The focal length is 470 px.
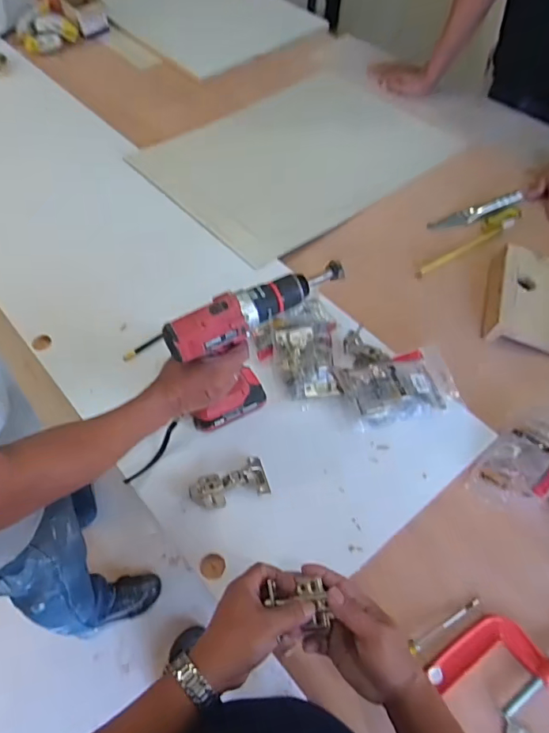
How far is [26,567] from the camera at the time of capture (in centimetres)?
64.7

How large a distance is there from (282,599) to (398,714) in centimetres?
15.1

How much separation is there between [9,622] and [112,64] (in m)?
1.622

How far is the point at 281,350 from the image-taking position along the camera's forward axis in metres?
0.779

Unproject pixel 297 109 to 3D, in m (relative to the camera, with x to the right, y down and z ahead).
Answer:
(0.045, -0.542, 1.085)

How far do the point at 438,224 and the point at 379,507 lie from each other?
63.6cm

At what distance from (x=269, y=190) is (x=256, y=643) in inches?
36.07

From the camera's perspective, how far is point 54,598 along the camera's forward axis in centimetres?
87.1

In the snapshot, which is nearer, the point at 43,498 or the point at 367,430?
the point at 43,498

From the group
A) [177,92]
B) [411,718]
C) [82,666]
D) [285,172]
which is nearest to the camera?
[411,718]

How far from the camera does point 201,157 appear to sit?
1.099 metres

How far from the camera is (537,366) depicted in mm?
777

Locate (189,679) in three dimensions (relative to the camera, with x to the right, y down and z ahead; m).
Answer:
(-0.075, 0.276, 0.385)

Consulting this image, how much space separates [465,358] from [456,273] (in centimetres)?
19.8

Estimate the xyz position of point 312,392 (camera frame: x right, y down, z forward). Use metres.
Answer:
(0.059, 0.046, 0.758)

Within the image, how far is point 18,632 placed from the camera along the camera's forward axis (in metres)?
1.228

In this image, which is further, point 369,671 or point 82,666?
point 82,666

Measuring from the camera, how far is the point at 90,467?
475mm

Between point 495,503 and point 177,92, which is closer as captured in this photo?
point 495,503

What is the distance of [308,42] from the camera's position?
4.607 ft

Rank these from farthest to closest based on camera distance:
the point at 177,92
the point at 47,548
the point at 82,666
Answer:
the point at 177,92 > the point at 82,666 > the point at 47,548

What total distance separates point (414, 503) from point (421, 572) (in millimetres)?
91

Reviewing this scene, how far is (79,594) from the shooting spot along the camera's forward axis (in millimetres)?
932
